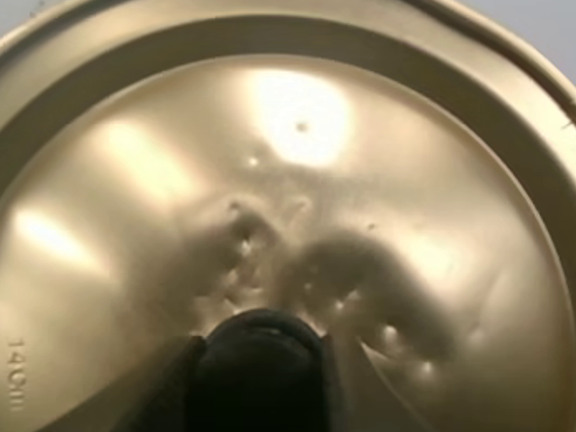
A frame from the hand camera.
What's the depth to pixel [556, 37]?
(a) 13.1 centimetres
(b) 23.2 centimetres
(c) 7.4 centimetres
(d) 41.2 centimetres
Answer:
d
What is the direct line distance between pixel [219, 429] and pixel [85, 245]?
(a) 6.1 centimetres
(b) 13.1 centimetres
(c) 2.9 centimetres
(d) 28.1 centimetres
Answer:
a
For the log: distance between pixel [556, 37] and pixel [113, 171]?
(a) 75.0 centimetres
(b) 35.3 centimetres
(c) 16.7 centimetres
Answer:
b
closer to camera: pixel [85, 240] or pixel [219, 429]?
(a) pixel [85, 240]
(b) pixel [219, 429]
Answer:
b
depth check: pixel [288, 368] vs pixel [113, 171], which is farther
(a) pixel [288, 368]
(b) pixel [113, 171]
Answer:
b
